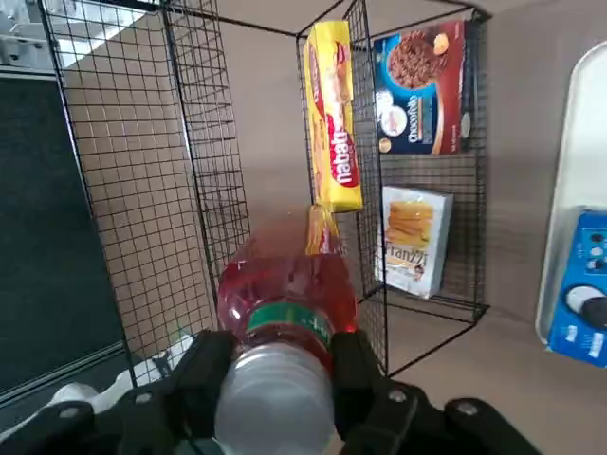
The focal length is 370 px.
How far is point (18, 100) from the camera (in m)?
1.311
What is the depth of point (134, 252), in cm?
140.1
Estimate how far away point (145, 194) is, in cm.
120.0
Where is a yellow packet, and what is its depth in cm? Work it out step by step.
Location: (334, 118)
Edge pixels: (323, 22), (339, 211)
Span in the image = sqrt((339 - 323)^2 + (211 - 22)^2) = 190 px
Actual span ≈ 19.5 cm
Distance = focal length * actual span / span in the image = 370 * 19.5 / 190 = 38.0 cm
